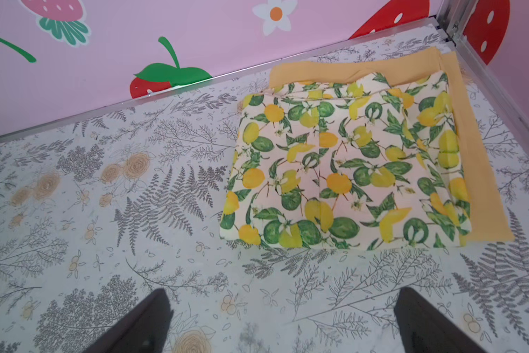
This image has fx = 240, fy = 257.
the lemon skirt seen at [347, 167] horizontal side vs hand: right
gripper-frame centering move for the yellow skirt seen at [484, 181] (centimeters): right by 20.6, then down by 3.1
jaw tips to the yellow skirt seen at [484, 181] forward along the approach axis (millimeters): 152
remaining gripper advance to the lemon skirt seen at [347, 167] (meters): 0.149
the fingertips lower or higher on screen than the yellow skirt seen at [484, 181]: lower
